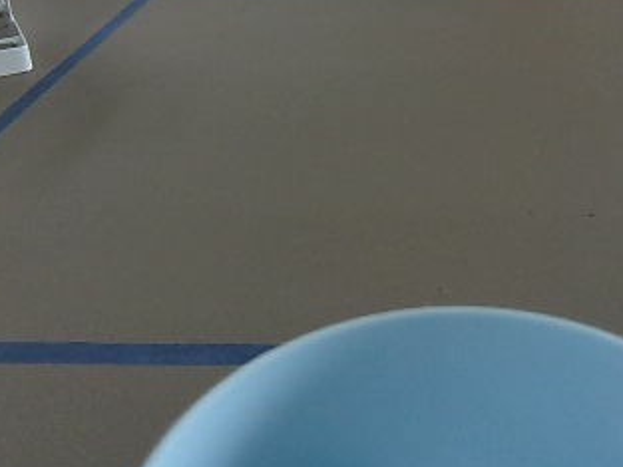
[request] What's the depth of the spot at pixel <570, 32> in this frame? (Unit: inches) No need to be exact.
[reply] 20 in.
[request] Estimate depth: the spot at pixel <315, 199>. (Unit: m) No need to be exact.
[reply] 0.35 m.
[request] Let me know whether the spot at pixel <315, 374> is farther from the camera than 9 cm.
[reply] Yes.
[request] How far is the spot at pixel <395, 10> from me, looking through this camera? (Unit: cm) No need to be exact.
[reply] 56 cm.
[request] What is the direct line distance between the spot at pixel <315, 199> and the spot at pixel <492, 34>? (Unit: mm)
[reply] 211 mm.
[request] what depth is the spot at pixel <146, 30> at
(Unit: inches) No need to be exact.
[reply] 22 in.
